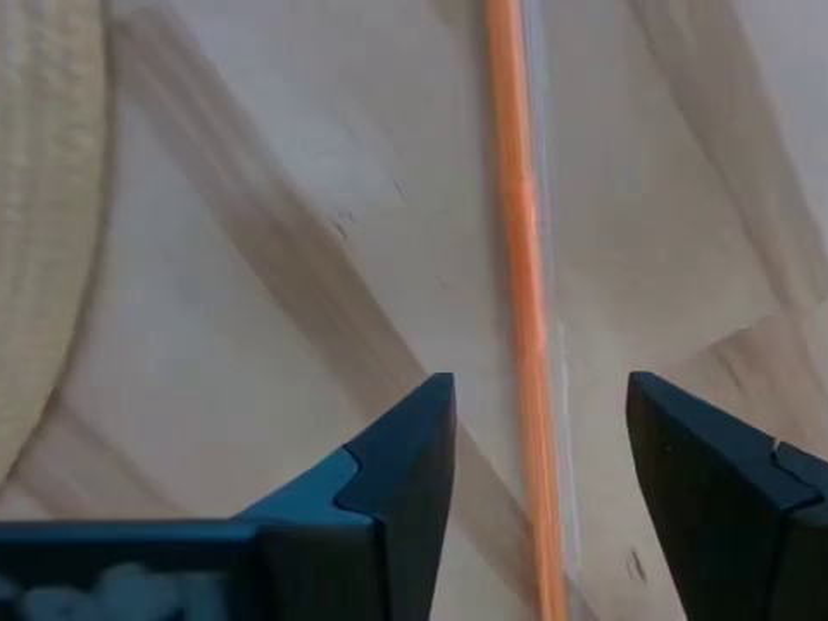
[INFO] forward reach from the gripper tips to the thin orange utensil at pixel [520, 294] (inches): 1.2
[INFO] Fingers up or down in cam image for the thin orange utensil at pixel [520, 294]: up
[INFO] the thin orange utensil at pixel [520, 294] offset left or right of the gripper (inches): 0.2 to the left
